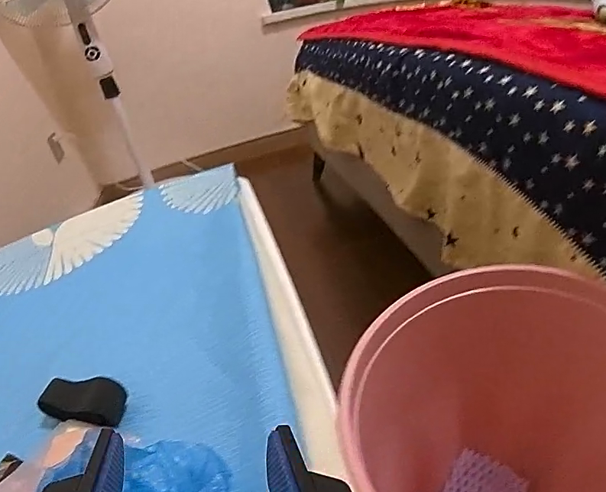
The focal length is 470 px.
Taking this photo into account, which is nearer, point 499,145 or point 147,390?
point 147,390

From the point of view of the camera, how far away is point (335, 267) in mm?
1042

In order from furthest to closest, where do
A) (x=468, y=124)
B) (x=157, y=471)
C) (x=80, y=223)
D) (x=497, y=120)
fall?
(x=80, y=223)
(x=468, y=124)
(x=497, y=120)
(x=157, y=471)

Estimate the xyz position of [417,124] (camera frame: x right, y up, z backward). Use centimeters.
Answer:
(14.8, 15.3, -56.8)

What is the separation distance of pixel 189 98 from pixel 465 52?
1236 millimetres

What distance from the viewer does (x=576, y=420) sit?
33.3 centimetres

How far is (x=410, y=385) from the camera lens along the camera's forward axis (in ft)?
1.109

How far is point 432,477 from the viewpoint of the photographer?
40.0 centimetres

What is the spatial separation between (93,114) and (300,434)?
4.989 feet

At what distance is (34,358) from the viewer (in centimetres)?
34.5

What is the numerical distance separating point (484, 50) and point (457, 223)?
192 millimetres

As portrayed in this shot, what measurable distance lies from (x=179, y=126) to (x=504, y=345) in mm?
1430

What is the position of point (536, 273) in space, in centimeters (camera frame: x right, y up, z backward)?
(18.2, -1.3, -33.2)

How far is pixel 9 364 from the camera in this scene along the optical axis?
0.345 m

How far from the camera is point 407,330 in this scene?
0.326 metres

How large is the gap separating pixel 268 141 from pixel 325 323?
0.953 meters

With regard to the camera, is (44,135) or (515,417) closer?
(515,417)

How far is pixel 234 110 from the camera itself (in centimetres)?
160.3

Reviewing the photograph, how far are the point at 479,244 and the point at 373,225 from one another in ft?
2.217

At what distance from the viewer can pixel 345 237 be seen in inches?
44.98

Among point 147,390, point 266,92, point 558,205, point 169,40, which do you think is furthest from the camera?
point 266,92

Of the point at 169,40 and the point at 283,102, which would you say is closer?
the point at 169,40

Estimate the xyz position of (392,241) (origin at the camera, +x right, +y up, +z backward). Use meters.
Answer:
(0.208, 0.014, -1.084)
